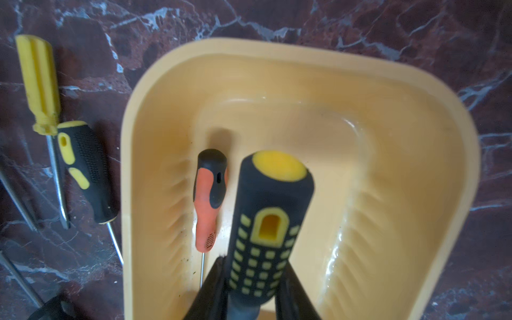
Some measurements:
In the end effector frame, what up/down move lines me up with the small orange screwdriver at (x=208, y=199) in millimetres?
up by 5 millimetres

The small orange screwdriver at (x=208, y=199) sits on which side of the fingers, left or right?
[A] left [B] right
[A] left

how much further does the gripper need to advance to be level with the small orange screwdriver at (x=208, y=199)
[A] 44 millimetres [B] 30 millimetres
[A] 44 millimetres

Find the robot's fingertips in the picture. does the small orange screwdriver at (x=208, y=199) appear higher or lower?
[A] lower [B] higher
[B] higher

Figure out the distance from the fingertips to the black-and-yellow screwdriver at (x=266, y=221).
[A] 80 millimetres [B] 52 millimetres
[B] 52 millimetres

